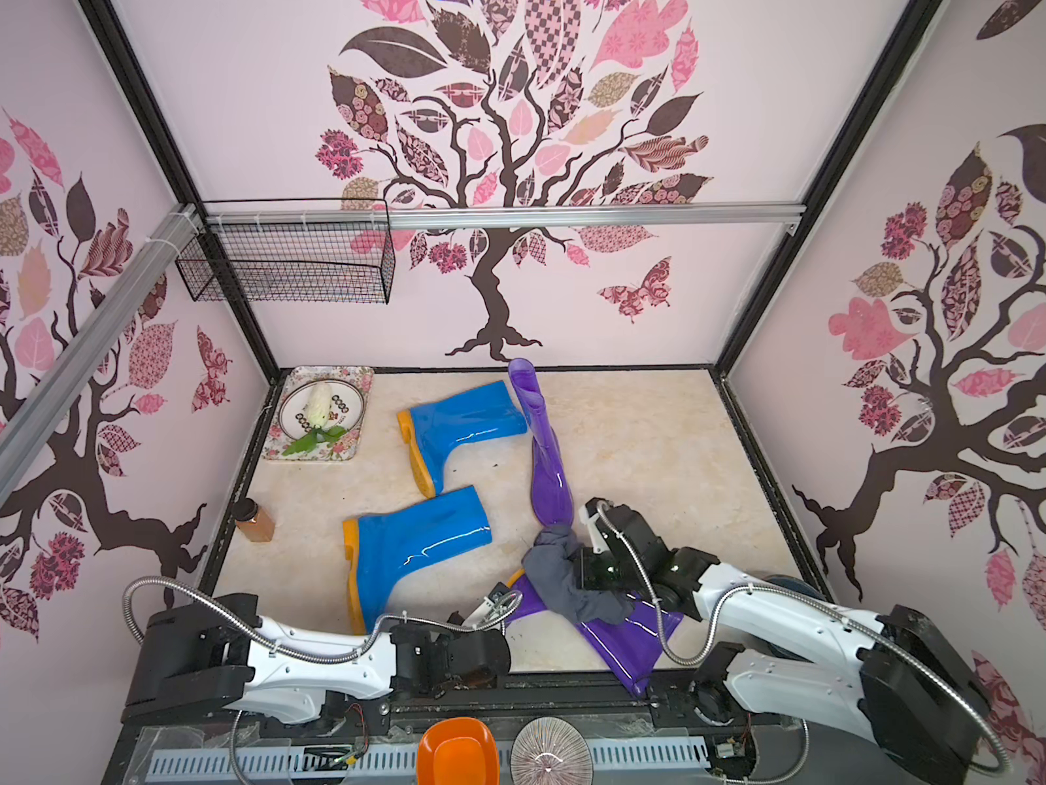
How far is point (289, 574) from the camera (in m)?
0.89
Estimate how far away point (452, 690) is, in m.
0.61
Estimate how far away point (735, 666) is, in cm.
64.2
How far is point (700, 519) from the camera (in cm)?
96.9
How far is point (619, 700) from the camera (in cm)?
76.7
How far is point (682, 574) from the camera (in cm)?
61.2
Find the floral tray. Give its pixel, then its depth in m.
(280, 441), 1.086 m
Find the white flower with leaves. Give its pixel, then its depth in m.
(319, 398), 1.108 m
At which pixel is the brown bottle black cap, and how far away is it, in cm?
(255, 523), 87.6 cm
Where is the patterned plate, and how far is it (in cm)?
(346, 406), 114.3 cm
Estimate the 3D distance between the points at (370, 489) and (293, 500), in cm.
16.2
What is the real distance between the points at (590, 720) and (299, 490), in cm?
70.1
